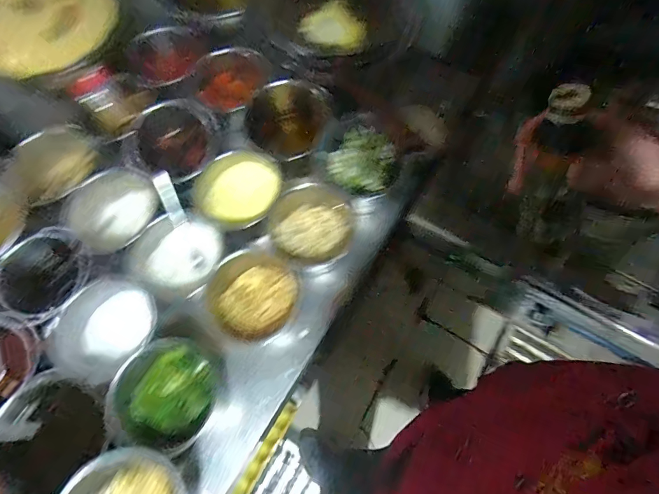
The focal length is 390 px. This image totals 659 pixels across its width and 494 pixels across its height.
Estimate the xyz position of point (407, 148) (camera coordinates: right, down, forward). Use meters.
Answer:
(0.143, -0.182, 0.707)

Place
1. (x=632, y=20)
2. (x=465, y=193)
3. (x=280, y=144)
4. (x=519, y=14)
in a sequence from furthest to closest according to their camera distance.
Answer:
(x=280, y=144) → (x=465, y=193) → (x=519, y=14) → (x=632, y=20)

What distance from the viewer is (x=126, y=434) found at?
59.0cm

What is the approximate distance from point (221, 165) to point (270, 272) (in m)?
0.218

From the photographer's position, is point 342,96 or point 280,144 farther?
point 280,144

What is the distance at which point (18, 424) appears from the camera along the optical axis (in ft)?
1.978

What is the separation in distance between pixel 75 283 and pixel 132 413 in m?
0.235

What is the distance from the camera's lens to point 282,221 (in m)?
0.745

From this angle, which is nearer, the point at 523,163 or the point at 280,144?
the point at 523,163

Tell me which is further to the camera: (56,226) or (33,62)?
(33,62)

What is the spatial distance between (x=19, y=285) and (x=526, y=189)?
0.866 metres

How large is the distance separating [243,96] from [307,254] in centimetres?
40.1

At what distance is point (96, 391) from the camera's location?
62.4cm

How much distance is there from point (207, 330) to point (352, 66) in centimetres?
52.2

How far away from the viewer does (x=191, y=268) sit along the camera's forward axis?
724mm

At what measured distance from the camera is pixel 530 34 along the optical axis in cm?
48.6

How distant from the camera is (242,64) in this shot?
31.96 inches

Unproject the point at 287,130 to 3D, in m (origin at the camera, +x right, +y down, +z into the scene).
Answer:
(-0.086, -0.243, 0.809)

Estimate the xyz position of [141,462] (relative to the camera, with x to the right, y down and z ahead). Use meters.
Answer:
(-0.262, 0.299, 0.570)

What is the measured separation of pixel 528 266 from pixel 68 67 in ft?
3.319

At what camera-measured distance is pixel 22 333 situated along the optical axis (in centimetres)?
65.2

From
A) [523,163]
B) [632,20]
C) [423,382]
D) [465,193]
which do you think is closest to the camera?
[632,20]

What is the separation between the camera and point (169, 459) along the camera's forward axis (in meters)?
0.568
